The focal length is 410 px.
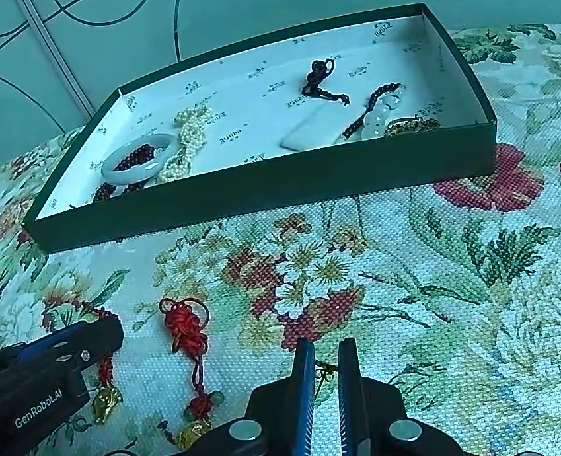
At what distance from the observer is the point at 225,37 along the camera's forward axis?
0.426m

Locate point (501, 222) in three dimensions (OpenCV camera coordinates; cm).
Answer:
(10.8, -0.4, 17.9)

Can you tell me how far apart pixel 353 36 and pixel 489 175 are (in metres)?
0.215

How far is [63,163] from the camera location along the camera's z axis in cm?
32.7

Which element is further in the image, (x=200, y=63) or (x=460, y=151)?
(x=200, y=63)

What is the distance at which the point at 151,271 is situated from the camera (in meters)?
0.239

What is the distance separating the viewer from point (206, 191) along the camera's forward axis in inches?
9.05

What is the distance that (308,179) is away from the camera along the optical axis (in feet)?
0.713

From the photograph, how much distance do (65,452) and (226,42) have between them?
0.421 m

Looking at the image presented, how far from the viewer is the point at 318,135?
10.58 inches

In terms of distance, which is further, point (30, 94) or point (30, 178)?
point (30, 94)

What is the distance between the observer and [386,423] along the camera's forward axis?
0.258 feet

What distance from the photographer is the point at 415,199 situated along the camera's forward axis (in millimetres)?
207

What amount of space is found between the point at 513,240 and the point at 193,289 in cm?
16.6

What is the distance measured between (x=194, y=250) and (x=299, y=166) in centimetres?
8.0

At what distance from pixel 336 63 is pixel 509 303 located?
0.878ft

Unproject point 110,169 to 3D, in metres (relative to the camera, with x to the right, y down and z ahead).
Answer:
(-0.141, -0.049, 0.314)

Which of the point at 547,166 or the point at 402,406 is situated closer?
the point at 402,406

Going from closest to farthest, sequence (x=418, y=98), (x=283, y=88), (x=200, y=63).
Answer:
(x=418, y=98) < (x=283, y=88) < (x=200, y=63)

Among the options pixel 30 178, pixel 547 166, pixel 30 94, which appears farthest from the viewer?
pixel 30 94

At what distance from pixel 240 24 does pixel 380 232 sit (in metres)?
0.328

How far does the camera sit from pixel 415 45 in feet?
1.079

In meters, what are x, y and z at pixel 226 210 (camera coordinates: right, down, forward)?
(-0.032, -0.011, 0.242)
